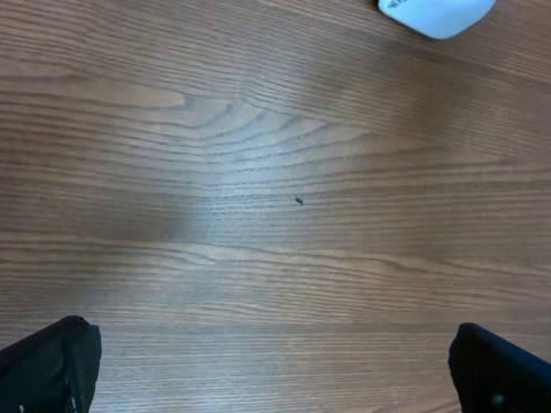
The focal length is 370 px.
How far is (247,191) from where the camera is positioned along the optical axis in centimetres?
32.8

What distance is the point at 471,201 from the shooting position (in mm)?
414

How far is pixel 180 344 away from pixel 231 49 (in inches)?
10.07

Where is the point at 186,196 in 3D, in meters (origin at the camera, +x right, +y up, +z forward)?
(-0.074, 0.008, 0.311)

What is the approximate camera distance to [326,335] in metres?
0.369

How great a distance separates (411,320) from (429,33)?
0.295m

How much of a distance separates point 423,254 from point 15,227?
37.4 cm

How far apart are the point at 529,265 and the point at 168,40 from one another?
0.473 meters

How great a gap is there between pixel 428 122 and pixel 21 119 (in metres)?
0.364

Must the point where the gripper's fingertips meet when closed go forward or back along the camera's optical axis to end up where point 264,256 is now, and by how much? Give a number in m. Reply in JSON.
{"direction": "forward", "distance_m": 0.244}

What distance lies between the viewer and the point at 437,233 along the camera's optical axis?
0.402 metres

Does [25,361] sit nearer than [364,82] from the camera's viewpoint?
Yes

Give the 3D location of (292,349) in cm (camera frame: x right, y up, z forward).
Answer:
(1.6, -13.7, 35.7)

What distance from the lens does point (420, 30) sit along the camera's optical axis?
0.362m

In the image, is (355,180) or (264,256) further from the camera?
(355,180)

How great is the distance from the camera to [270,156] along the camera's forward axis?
33.2 cm

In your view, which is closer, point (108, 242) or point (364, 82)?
point (108, 242)

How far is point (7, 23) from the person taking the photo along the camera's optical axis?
0.259m

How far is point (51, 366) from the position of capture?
0.079 m

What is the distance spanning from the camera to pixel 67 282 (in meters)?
0.287

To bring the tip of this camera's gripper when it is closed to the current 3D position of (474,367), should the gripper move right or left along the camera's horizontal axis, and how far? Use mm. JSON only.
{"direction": "right", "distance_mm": 48}

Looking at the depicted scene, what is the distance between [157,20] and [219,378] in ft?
1.014

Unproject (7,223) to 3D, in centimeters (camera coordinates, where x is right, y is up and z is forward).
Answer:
(-19.8, -1.2, 27.0)

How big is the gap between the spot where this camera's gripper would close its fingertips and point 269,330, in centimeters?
26.6

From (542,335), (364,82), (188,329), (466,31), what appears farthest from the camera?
(542,335)

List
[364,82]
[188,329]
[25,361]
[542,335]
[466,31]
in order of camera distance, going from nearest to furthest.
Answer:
[25,361], [188,329], [364,82], [466,31], [542,335]

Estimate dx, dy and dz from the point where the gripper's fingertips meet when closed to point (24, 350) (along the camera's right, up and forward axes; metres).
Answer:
(-0.048, 0.005, -0.023)
